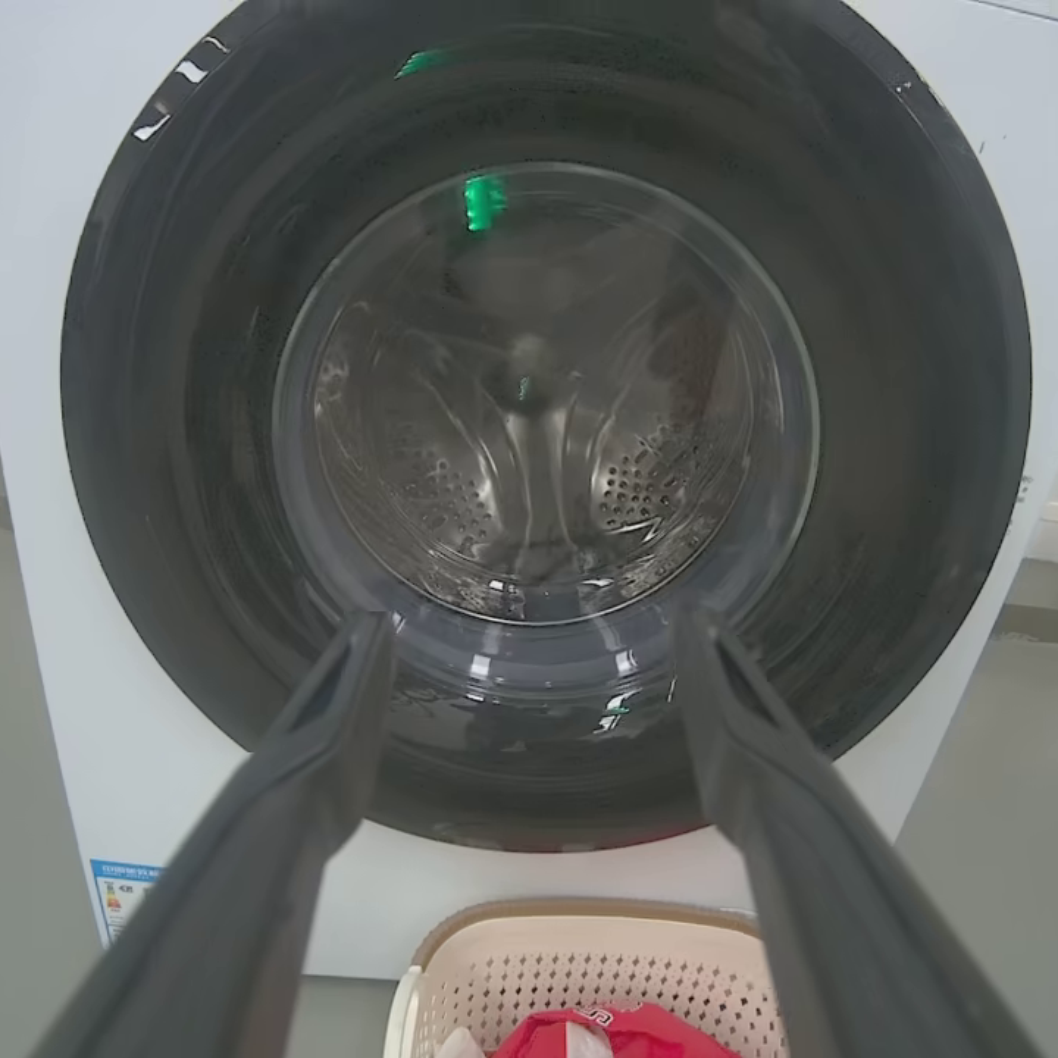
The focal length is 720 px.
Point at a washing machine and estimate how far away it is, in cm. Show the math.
Pixel: (554, 318)
Endpoints: (9, 488), (1046, 488)
Size in pixels = 1046 − 9 = 1037 px
True size ≈ 58.3 cm
Depth = focal length × true size ÷ size in pixels = 720 × 58.3 ÷ 1037 = 40.5 cm
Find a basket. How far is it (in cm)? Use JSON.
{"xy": [528, 957], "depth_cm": 50.2}
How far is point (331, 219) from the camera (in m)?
0.334
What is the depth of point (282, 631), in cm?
40.9
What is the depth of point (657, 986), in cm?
51.8
